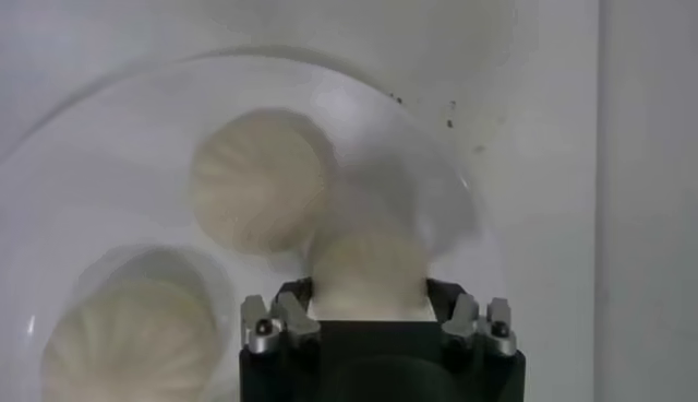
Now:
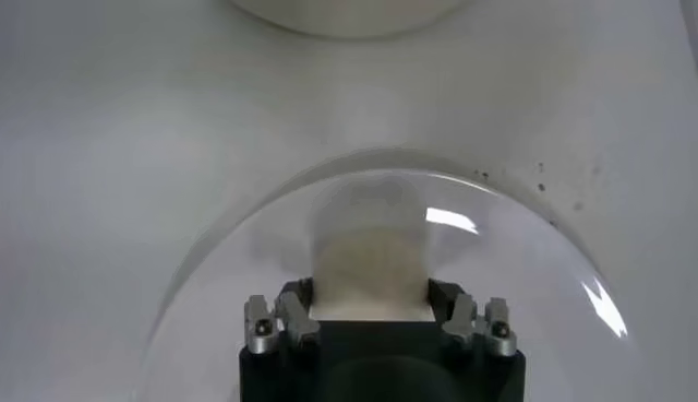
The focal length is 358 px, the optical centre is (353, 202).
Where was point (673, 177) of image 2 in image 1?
[563, 139]
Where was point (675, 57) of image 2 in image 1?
[586, 31]
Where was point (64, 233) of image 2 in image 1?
out of view
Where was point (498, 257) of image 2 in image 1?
[397, 180]
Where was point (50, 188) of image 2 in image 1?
out of view
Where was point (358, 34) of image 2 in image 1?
out of view
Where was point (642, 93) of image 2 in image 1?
[554, 57]
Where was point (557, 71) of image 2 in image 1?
[486, 16]
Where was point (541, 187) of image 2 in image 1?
[449, 123]
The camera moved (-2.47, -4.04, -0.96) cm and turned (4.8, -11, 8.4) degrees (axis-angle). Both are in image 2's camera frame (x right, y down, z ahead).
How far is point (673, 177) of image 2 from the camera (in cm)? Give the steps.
Match in image 1: (563, 139)
Lens distortion: small
Corrected for the turn = (563, 139) rotated by (-4.8, 11, -8.4) degrees = (652, 124)
Shift in y = 124 - 177 = -53 px
Pixels from centre = 124 - 202 = -78 px
Depth = (focal length · move down - pixels from centre · move ahead) / shift = (358 · (-4.04) - (-78) · (-0.96)) / (-53) = (-1446.32 - 74.88) / (-53) = -1521.2 / (-53) = 28.7 cm
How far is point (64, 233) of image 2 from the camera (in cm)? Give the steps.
Match in image 1: out of view, so can't triangulate
Estimated depth ≈ 24.0 cm
